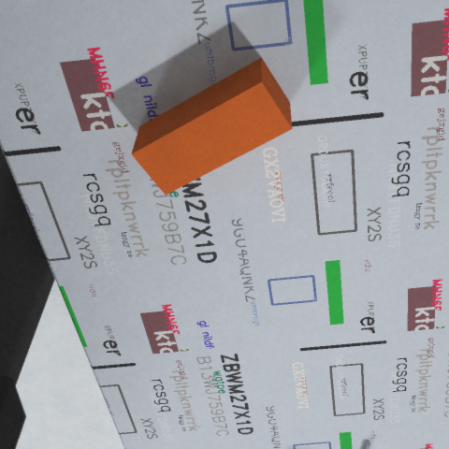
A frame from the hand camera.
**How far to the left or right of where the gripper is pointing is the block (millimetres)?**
Left: 24 mm

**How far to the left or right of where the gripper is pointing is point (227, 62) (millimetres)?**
Left: 17 mm

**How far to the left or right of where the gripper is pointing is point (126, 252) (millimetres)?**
Left: 82 mm

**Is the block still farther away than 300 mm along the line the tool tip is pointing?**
No

